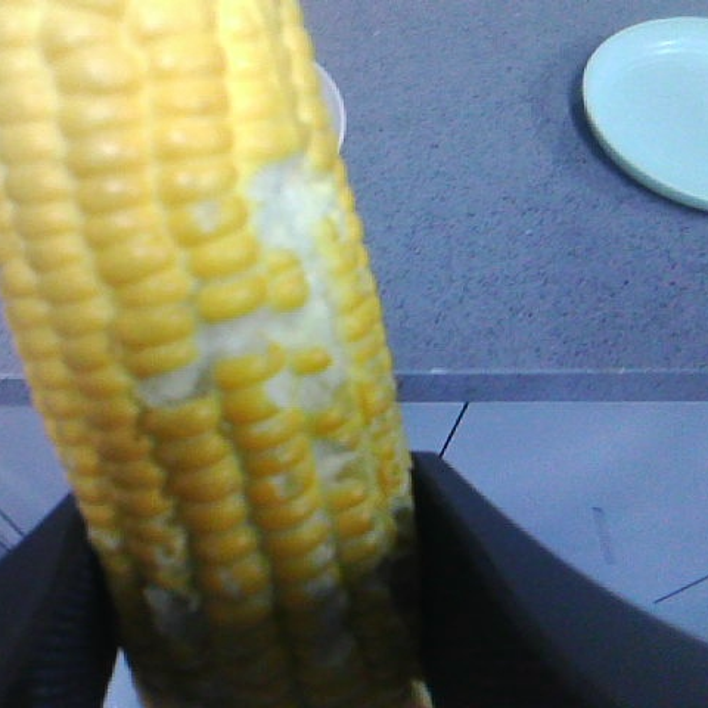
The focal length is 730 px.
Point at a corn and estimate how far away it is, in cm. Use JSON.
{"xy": [170, 224], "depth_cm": 7.5}
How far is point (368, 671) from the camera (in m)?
0.089
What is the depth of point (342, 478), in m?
0.087
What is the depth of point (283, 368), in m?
0.081
